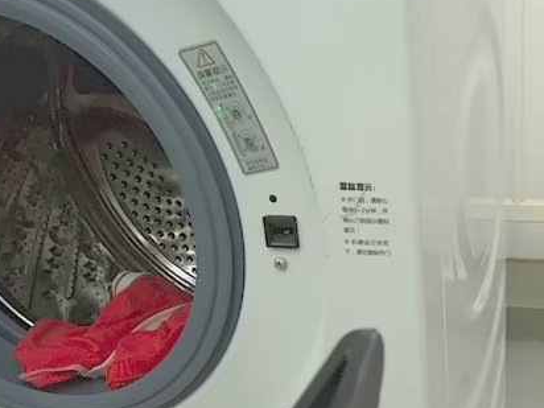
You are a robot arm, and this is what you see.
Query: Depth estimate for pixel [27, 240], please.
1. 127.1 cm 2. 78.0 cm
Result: 2
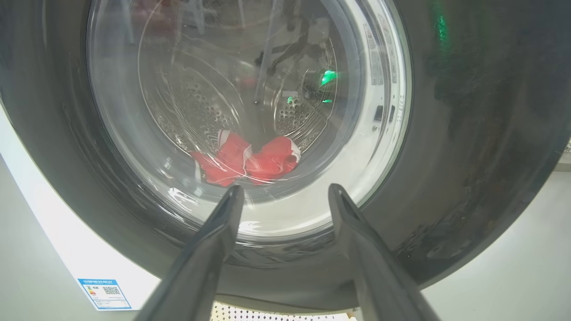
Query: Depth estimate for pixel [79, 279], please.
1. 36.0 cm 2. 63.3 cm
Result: 1
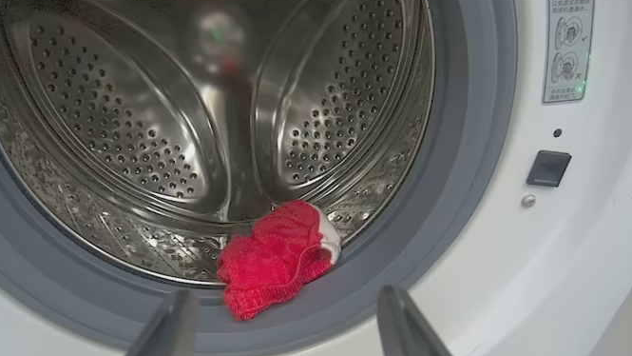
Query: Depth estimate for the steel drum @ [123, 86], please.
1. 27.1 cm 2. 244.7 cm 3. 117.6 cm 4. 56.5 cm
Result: 4
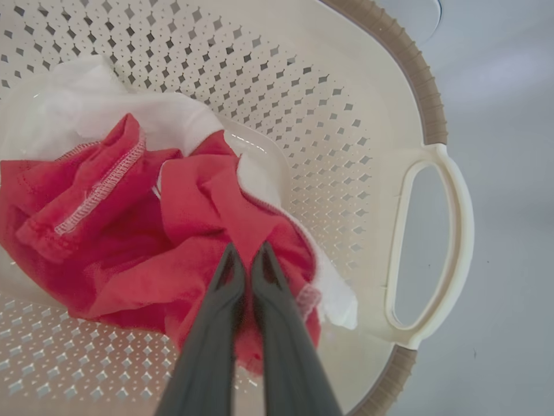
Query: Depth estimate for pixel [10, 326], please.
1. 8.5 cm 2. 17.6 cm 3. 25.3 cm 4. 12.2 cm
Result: 2
